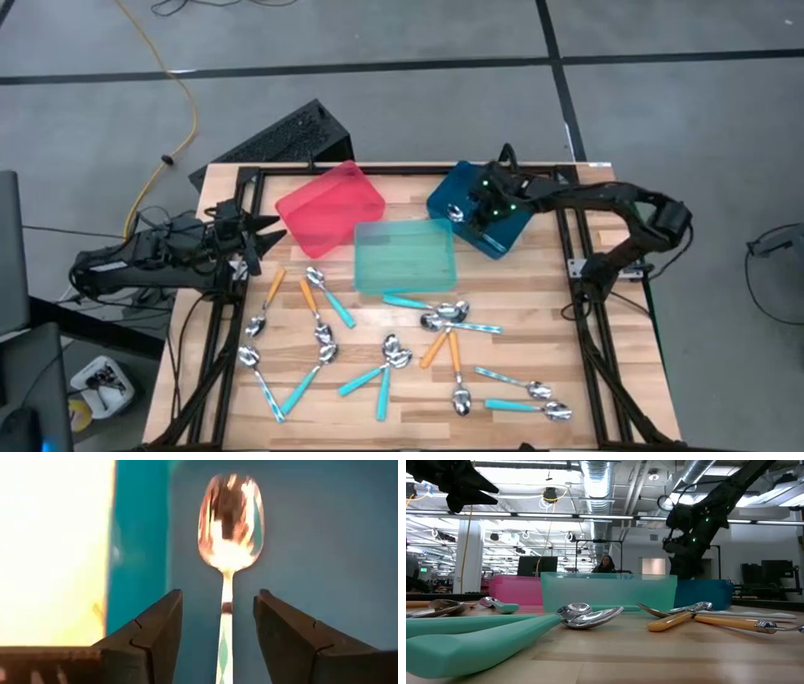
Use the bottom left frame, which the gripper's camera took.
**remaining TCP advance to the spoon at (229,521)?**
47 mm.

